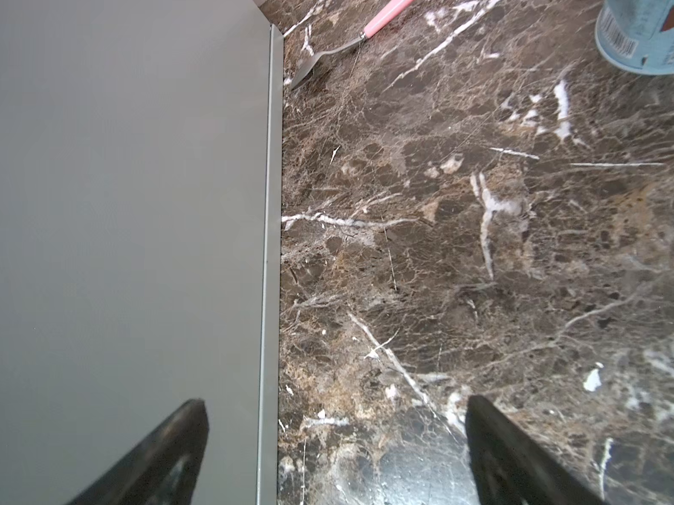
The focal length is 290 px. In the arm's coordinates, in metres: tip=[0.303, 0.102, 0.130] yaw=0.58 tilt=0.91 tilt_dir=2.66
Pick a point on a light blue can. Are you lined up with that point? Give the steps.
Light blue can: at (655, 34)
Going straight down, the gripper lands at: (426, 376)
Gap right in the picture ≈ 0.139 m
Gap up in the picture ≈ 0.163 m
Picture right, in the arm's axes = (cos(yaw), sin(yaw)) = (cos(0.58), sin(0.58)) = (0.836, 0.548)
Picture up, in the arm's axes = (-sin(yaw), cos(yaw)) = (-0.548, 0.836)
Move = gap right × picture right + gap up × picture up = 0.139 × (0.836, 0.548) + 0.163 × (-0.548, 0.836) = (0.027, 0.212) m
Target = tip + move = (0.303, 0.102) + (0.027, 0.212) = (0.330, 0.314) m
Distance to move = √(0.027² + 0.212²) = 0.214 m
Lined up (within 0.02 m)? 0.214 ≥ 0.02, so no
